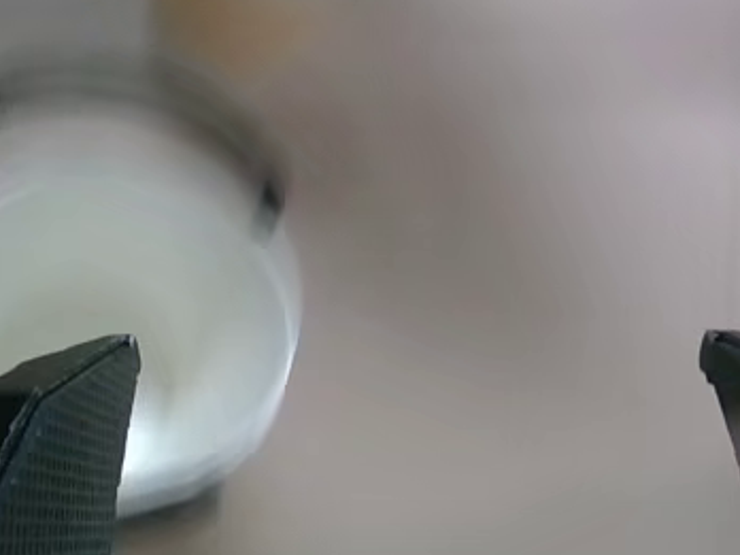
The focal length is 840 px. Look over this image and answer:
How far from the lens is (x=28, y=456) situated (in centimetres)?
6.9

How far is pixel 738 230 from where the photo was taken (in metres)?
0.42

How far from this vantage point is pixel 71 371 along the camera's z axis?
0.271ft

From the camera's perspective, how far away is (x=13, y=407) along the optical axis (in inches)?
2.83

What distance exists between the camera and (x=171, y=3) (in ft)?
0.91

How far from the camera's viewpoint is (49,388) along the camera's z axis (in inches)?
3.01
